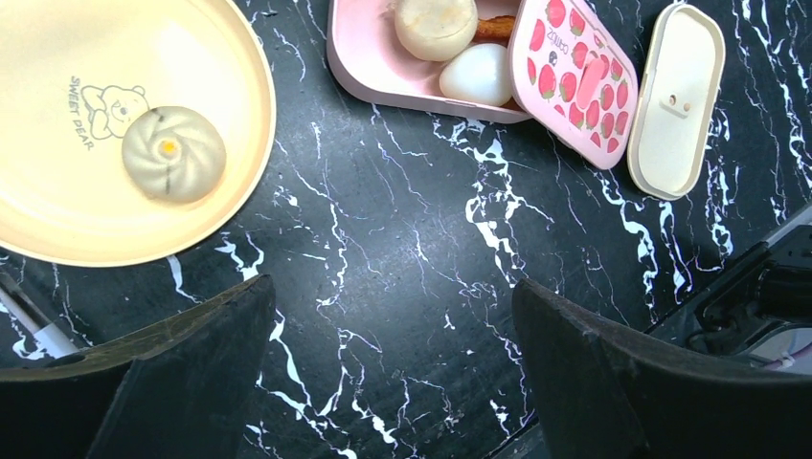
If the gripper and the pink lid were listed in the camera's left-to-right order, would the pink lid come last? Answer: Yes.
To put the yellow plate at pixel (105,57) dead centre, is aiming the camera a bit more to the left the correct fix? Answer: Yes.
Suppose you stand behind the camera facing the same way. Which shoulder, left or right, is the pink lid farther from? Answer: Left.
